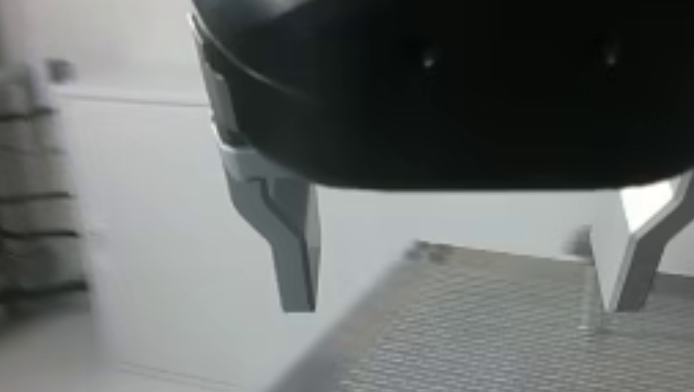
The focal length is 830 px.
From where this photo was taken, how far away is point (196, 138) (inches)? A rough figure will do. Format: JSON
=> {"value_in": 67}
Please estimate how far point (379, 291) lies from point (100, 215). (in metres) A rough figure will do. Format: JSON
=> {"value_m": 1.13}
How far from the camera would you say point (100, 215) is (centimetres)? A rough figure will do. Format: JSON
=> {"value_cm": 189}
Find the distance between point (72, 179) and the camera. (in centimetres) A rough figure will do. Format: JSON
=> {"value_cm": 188}
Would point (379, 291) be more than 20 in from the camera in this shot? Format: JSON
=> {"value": true}
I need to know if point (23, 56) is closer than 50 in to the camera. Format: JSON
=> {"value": false}
